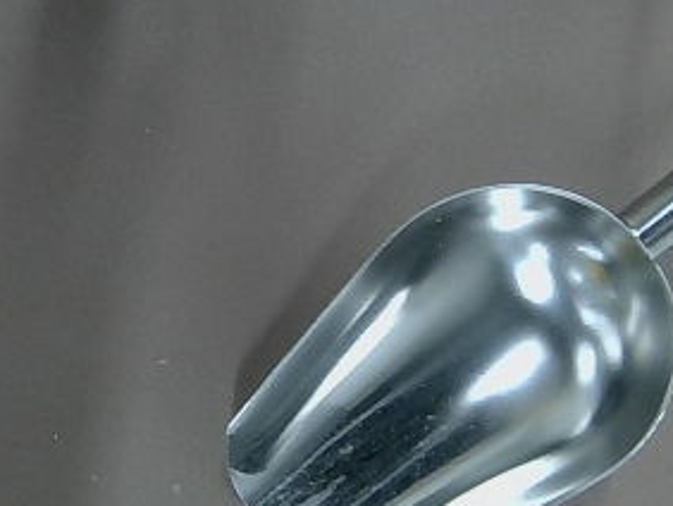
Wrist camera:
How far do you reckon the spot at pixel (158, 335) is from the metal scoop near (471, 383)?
4.0 inches.
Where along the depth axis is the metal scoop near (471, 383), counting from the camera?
13.7 inches.
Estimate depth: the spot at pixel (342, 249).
14.6 inches.
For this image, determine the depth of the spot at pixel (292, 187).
14.6 inches.
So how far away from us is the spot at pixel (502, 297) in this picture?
13.7 inches.
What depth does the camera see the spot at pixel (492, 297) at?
13.7 inches.
